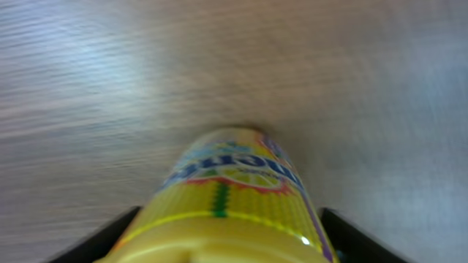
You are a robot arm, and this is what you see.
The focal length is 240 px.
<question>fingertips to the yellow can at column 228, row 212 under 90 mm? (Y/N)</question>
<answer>Y.</answer>
